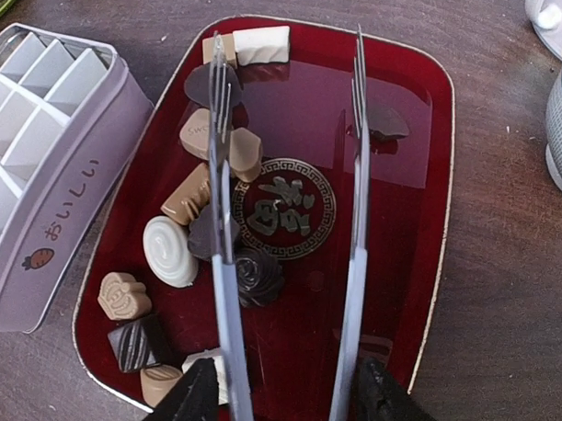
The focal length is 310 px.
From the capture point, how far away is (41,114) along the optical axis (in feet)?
0.450

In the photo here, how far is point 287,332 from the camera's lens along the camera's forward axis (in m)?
0.145

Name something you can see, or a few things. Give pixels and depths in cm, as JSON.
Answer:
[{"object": "glossy dark red rectangular tray", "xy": [395, 219], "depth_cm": 15.8}, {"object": "pale divided box", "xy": [56, 191], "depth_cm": 13.1}]

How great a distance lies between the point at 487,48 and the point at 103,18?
0.348 meters

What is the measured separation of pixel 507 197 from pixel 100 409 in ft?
0.909

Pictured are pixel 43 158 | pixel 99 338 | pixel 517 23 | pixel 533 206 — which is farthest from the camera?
pixel 517 23

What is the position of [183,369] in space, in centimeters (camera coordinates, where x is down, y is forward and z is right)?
(7.4, 12.6, -4.5)

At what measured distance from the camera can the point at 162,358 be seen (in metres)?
0.131

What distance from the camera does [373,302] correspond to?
0.481ft

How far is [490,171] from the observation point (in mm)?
166

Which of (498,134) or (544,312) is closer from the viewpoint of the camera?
(544,312)

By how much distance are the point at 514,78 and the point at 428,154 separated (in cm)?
12.7

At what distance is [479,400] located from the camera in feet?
0.419

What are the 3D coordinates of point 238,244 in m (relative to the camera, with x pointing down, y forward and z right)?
(0.017, 0.153, -0.021)

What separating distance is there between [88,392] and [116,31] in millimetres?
278

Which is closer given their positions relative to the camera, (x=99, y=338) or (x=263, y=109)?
(x=99, y=338)

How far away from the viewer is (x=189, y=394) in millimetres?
71

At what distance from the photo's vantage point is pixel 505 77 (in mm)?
187
